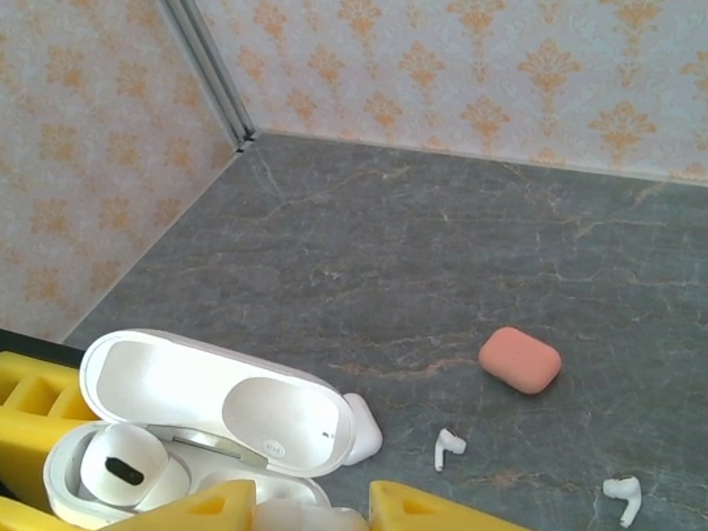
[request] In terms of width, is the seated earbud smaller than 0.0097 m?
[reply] No
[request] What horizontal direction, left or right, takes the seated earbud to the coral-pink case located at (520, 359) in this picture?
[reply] right
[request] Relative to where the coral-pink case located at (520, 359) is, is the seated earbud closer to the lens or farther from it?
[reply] closer
